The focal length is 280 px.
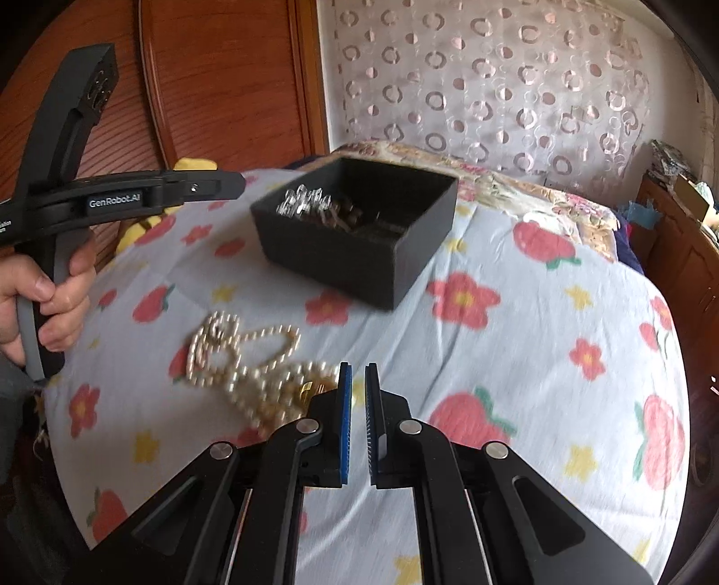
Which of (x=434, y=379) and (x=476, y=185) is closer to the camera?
(x=434, y=379)

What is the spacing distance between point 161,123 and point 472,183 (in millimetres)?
1150

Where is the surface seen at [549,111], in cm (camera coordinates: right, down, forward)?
(123.0, -123.1, 112.8)

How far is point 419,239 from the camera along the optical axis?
0.17 meters

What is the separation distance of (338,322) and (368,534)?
131 mm

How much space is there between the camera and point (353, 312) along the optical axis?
0.623ft

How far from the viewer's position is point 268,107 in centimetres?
89.8

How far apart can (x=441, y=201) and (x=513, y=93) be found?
1874 mm

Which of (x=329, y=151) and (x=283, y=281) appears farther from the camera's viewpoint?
(x=329, y=151)

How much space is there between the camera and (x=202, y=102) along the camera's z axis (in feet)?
2.10

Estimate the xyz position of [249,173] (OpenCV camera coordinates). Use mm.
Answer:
(-195, -230, 428)

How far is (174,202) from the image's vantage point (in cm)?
11.8

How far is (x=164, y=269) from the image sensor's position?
248mm

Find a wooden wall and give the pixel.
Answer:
(216,81)

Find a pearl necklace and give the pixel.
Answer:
[243, 360]

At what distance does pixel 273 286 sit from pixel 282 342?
0.06 metres

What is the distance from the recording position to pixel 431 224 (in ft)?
0.60

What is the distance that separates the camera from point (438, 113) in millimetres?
1554

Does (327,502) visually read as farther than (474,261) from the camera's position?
No
